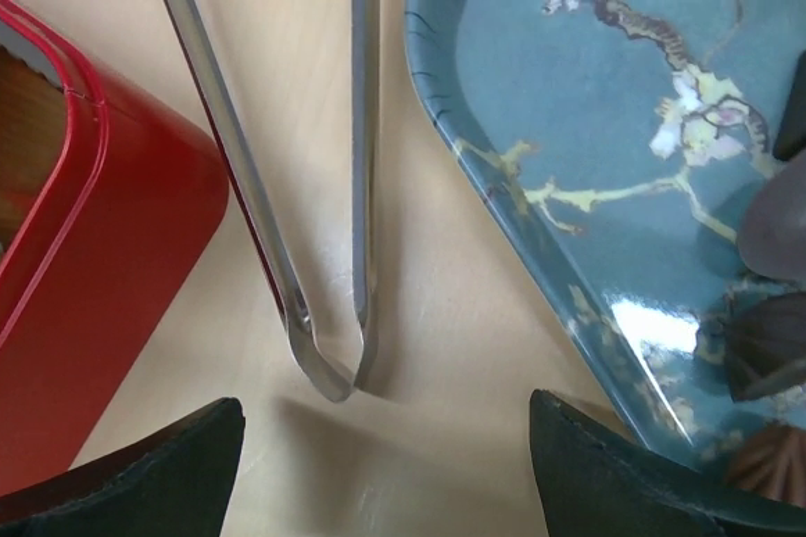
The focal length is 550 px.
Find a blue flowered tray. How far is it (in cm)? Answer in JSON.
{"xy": [583, 151], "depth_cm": 14.2}
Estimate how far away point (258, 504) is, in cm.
16.7
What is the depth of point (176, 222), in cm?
14.8
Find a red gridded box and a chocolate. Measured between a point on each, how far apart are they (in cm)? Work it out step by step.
Red gridded box: pixel (81, 264), depth ~ 12.5 cm
Chocolate: pixel (783, 340), depth ~ 11.4 cm
Difference in the image plane ~ 15.5 cm
Depth difference = 12.5 - 11.4 = 1.1 cm
Distance = sqrt(difference in the image plane**2 + depth difference**2) = sqrt(15.5**2 + 1.1**2) = 15.5 cm
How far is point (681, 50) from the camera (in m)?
0.137
